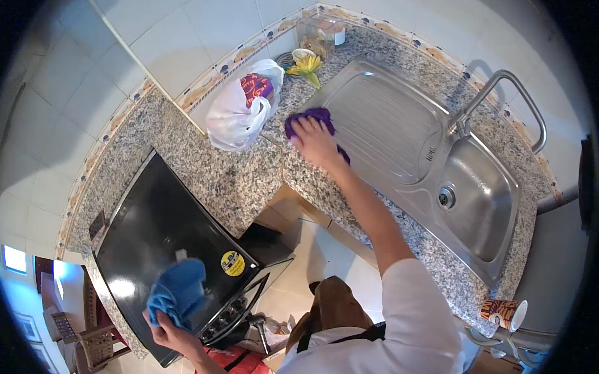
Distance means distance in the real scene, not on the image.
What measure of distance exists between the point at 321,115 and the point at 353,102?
14.4cm

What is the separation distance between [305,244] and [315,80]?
96.6 centimetres

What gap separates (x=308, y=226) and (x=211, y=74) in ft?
3.389

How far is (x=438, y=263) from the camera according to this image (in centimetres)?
39.4

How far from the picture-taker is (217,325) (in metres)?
0.467

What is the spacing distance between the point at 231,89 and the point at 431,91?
673 mm

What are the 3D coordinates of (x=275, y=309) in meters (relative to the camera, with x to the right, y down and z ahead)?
(-0.147, 0.805, 1.120)

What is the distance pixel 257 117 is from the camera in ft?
1.281

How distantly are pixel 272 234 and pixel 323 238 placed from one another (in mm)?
321

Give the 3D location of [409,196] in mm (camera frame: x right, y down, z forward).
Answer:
(283, 26, 457)

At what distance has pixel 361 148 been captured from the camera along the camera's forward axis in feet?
1.705

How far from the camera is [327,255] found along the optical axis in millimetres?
1198

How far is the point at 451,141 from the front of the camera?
491mm

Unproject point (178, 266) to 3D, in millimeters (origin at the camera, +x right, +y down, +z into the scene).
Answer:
(-222, 149, 299)

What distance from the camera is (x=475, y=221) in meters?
0.513

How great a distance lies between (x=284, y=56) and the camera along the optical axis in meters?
0.597

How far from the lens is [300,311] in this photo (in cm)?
113.5

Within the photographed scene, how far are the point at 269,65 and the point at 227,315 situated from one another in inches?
28.19
